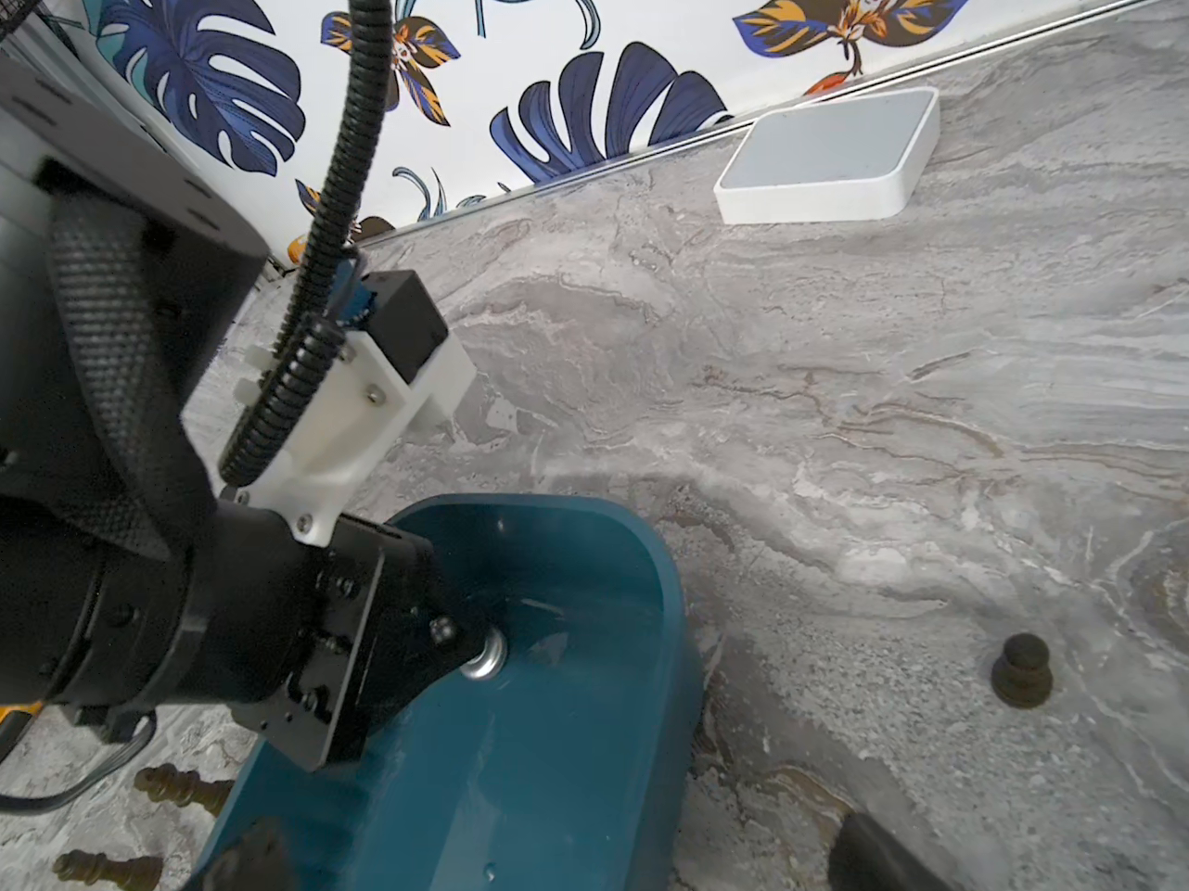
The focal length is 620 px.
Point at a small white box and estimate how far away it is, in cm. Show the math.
Location: (829, 159)
Endpoints: (730, 161), (930, 151)
Apparent size = √((930 − 730)² + (161 − 151)²) = 200 px
Real size ≈ 10.7 cm
Distance from the camera = focal length × real size / apparent size = 620 × 10.7 / 200 = 33.2 cm
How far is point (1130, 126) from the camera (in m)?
0.287
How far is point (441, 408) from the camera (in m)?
0.237
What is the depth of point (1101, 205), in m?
0.273
